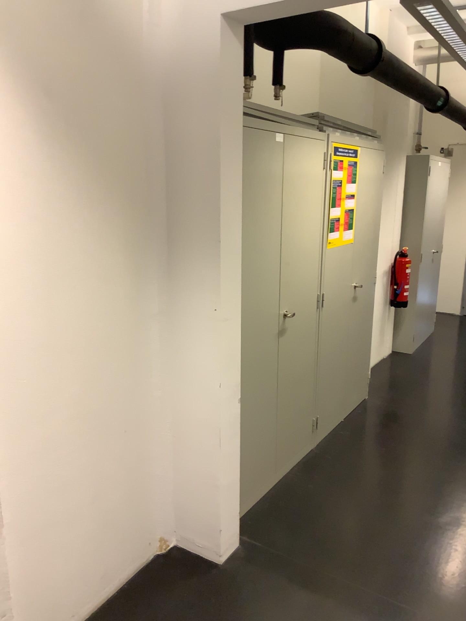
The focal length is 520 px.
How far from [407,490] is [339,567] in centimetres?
77

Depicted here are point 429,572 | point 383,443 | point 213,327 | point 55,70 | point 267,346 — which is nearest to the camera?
point 55,70

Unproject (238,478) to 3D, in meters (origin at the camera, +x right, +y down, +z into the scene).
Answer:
(0.03, 0.84, 2.48)

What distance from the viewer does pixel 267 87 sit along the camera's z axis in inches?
89.2

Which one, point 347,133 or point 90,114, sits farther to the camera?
point 347,133

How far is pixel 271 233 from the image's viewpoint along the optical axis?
2.52m

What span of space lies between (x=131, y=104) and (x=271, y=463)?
1964mm

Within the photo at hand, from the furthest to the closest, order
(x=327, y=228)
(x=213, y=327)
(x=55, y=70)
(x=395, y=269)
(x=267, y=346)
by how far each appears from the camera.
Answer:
(x=395, y=269)
(x=327, y=228)
(x=267, y=346)
(x=213, y=327)
(x=55, y=70)

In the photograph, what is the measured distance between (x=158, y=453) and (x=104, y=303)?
2.59 feet

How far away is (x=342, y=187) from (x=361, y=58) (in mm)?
853

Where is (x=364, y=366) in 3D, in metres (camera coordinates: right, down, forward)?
(1.03, 0.49, 4.01)

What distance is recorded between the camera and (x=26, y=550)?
171 centimetres

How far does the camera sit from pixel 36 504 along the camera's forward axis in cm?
172

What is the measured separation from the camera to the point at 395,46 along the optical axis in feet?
14.2

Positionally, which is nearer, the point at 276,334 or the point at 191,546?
the point at 191,546

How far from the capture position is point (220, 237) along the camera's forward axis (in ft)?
6.52

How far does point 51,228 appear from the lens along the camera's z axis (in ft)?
5.36

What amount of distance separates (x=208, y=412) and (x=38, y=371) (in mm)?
738

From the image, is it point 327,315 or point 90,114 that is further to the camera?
point 327,315

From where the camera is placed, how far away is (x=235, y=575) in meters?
2.18

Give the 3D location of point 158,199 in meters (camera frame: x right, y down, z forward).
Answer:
(-0.29, -0.41, 2.01)

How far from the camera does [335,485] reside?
2.85m

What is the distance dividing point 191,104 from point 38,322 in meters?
0.95
